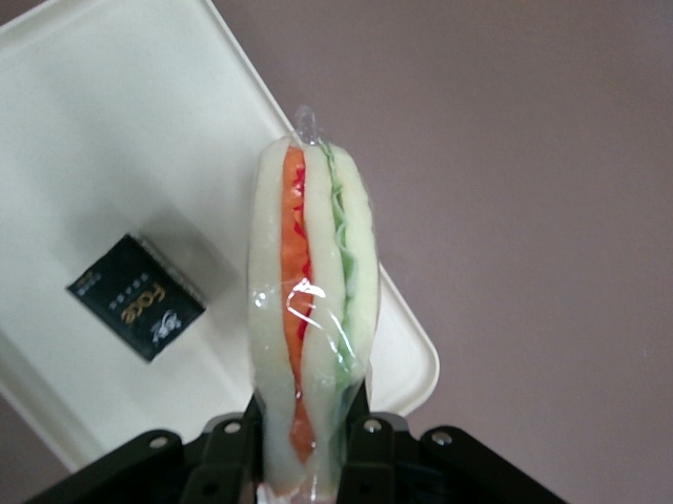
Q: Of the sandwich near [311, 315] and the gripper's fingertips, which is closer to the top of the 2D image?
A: The sandwich near [311, 315]
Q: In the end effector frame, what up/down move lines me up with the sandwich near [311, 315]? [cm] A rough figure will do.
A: 4cm up
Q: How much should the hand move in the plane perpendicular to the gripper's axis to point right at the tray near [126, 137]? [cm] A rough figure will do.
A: 14cm to the left / 12cm up
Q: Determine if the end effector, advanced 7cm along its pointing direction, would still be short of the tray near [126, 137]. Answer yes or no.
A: Yes
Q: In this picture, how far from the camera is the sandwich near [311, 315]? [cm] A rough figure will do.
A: About 12cm
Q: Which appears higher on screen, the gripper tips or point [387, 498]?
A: The gripper tips
